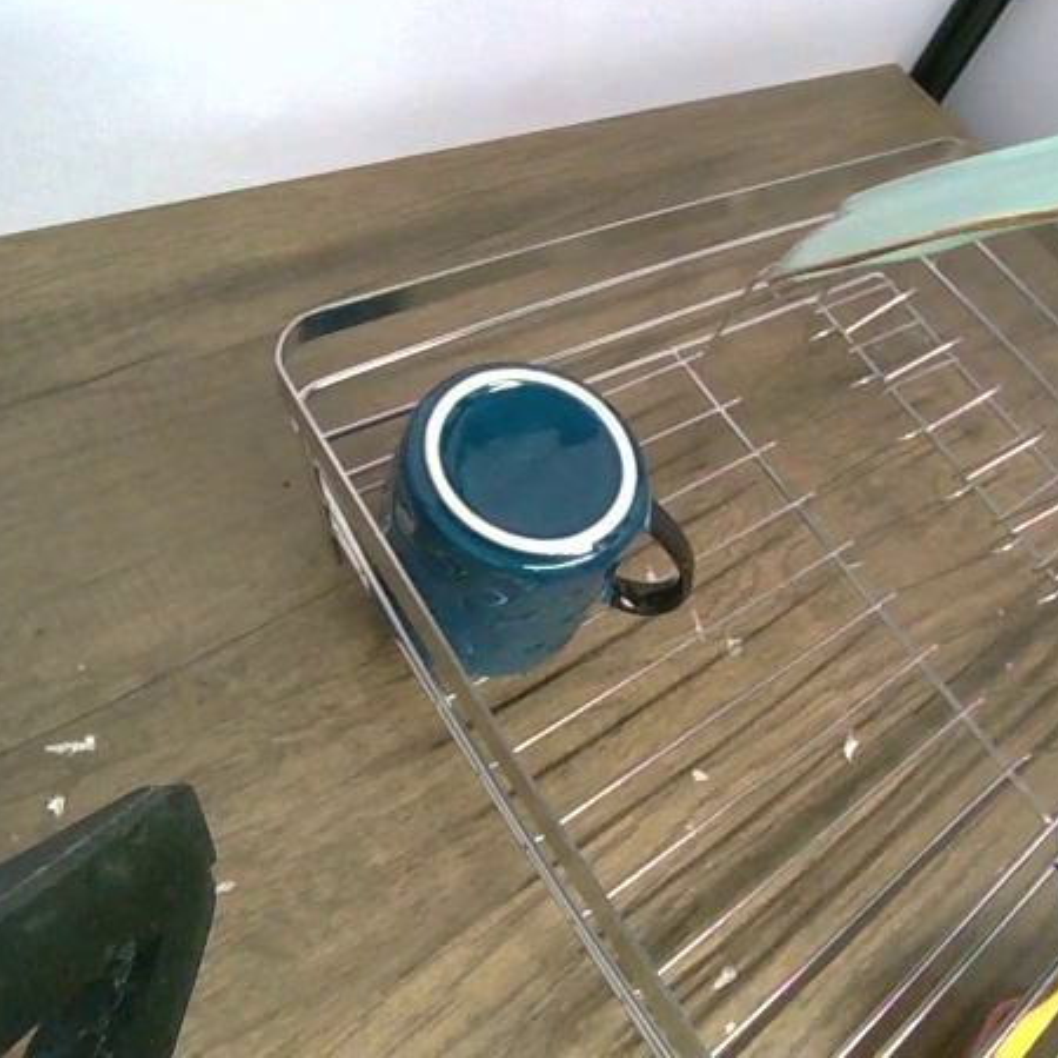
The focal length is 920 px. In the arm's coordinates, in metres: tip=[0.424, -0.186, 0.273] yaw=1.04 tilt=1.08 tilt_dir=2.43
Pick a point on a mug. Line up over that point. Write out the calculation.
Mug: at (523, 499)
Spot straight below the gripper: (391, 1047)
Error right in the picture ≈ 0.010 m
Error up in the picture ≈ 0.141 m
Picture right, in the arm's axes = (cos(yaw), sin(yaw)) = (cos(1.04), sin(1.04)) = (0.506, 0.862)
Picture up, in the arm's axes = (-sin(yaw), cos(yaw)) = (-0.862, 0.506)
Move = error right × picture right + error up × picture up = 0.010 × (0.506, 0.862) + 0.141 × (-0.862, 0.506) = (-0.116, 0.080) m
Target = tip + move = (0.424, -0.186) + (-0.116, 0.080) = (0.308, -0.106) m
Distance to move = √((-0.116)² + 0.080²) = 0.141 m
Already lined up (within 0.02 m)? 0.141 ≥ 0.02, so no
